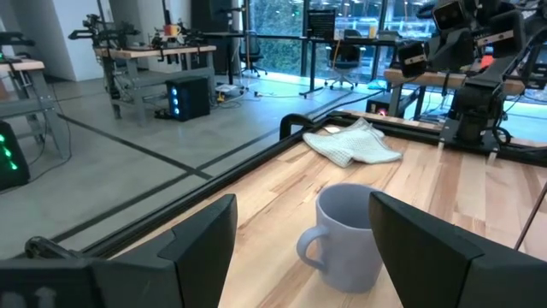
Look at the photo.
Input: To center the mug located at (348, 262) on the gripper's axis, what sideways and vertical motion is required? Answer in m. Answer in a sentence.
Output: It's 0.064 meters to the right and 0.146 meters down in the gripper's frame.
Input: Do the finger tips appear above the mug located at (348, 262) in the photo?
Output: Yes.
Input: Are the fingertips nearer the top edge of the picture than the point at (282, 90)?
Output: No.
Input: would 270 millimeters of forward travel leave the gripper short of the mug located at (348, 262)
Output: no
